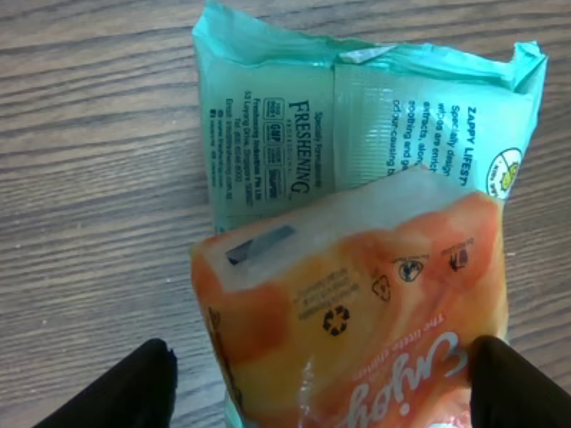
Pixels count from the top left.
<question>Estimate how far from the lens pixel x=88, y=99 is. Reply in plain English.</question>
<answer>Pixel x=88, y=99 has a depth from the camera of 19.5 cm.</answer>
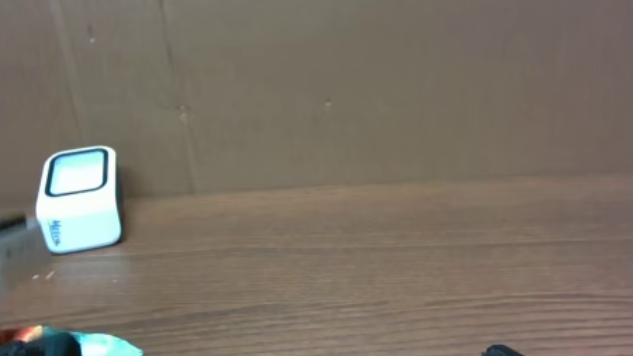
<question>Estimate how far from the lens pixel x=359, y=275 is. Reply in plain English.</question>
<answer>Pixel x=359, y=275 has a depth from the camera of 44.0 cm.</answer>
